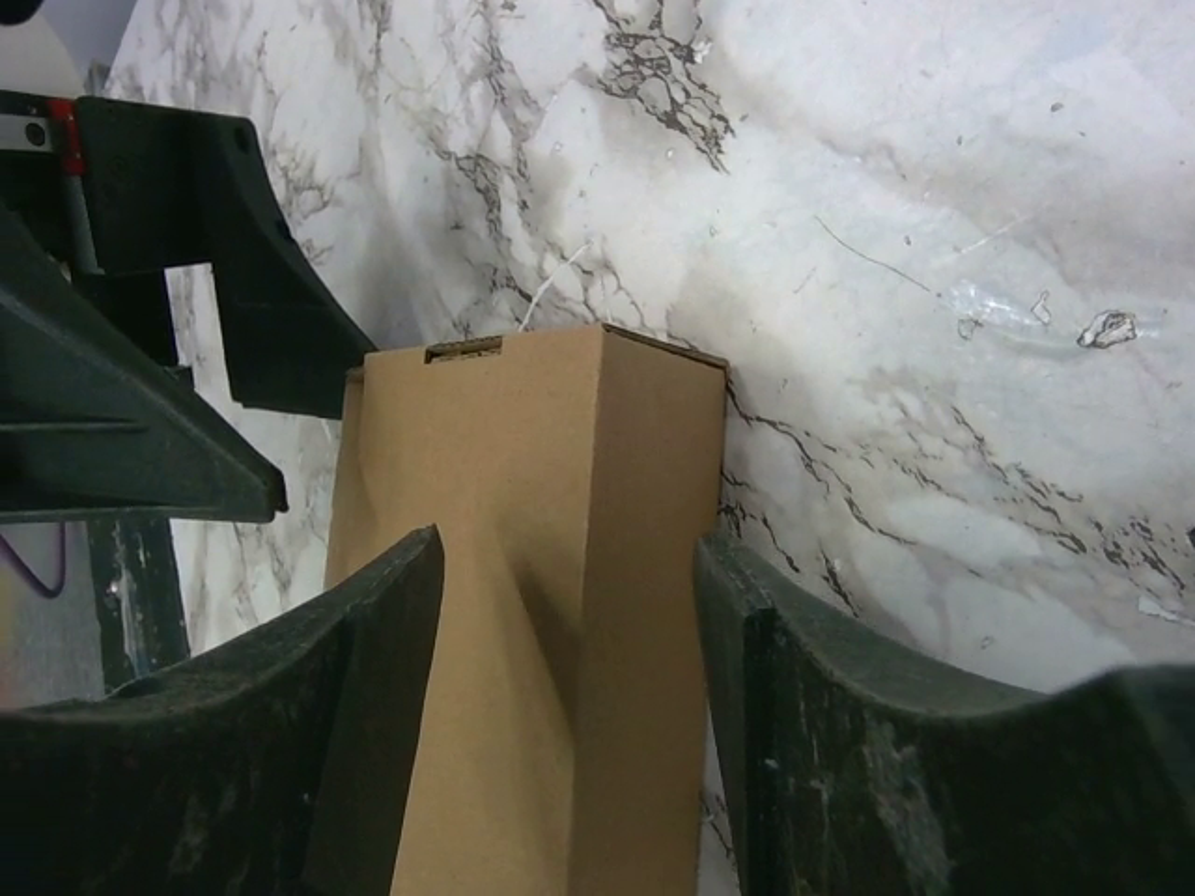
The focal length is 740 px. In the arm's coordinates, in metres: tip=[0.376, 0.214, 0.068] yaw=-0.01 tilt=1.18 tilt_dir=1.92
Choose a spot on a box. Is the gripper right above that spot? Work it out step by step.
Box: pixel (557, 452)
Where the gripper would land: (571, 541)
Offset right in the image ≈ -0.003 m
Offset up in the image ≈ 0.019 m
Image right, in the arm's axes = (cos(yaw), sin(yaw)) = (cos(-0.01), sin(-0.01)) = (1.000, -0.010)
Image up, in the arm's axes = (-sin(yaw), cos(yaw)) = (0.010, 1.000)
Move = offset right · image right + offset up · image up = -0.003 · (1.000, -0.010) + 0.019 · (0.010, 1.000) = (-0.003, 0.019) m
Goal = tip + move = (0.376, 0.214) + (-0.003, 0.019) = (0.373, 0.233) m
Distance to move = √((-0.003)² + 0.019²) = 0.019 m
Lined up (within 0.02 m)? 0.019 < 0.02, so yes
